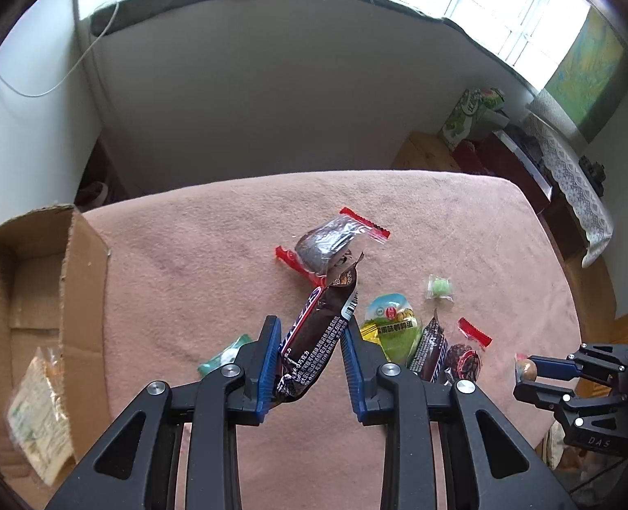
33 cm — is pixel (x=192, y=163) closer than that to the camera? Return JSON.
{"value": false}
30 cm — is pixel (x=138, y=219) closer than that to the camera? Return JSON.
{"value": true}
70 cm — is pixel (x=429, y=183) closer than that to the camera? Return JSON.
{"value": true}
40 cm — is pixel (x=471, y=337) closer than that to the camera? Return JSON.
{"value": true}
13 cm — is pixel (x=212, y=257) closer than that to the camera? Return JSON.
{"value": false}
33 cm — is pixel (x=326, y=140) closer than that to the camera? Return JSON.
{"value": false}
